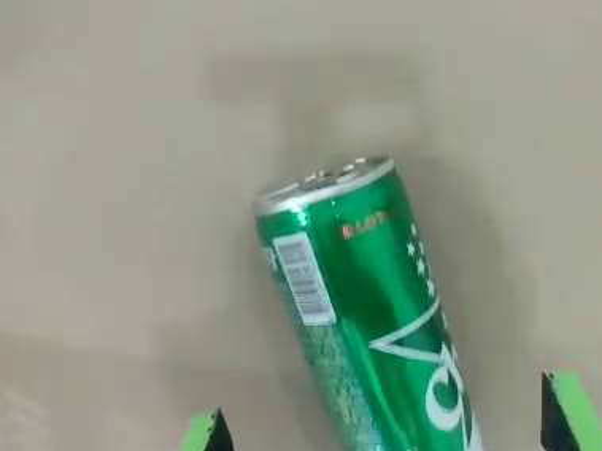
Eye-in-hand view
What's the range from the camera to the spot at pixel (119,237)? Roughly is fine. Tell me briefly. Answer: Roughly 8 in from the viewpoint.
distance from camera to the spot at pixel (523,418)? Roughly is fine. Tell me briefly. Answer: Roughly 9 in from the viewpoint.
Depth reading at the spot at pixel (188,72)? Roughly is fine. Answer in a sentence. Answer: The depth is 8 in.
Where along the depth axis is the spot at pixel (185,345), counting from the camera? Roughly is fine. Tell me briefly. Answer: Somewhere near 9 in.
